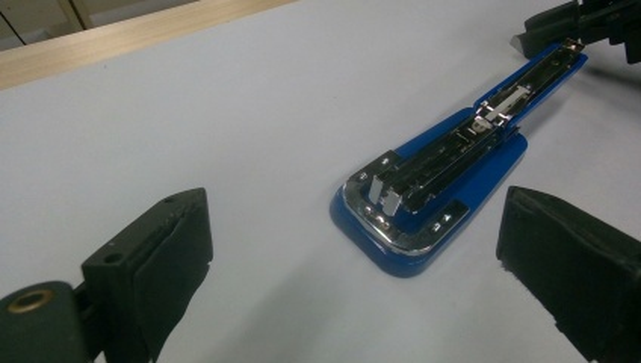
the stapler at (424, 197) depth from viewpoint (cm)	15.1
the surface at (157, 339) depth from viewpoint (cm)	6.8
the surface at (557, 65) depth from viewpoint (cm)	21.9
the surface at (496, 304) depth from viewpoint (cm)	14.7
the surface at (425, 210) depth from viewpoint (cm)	15.9
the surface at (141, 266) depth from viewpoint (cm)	6.3
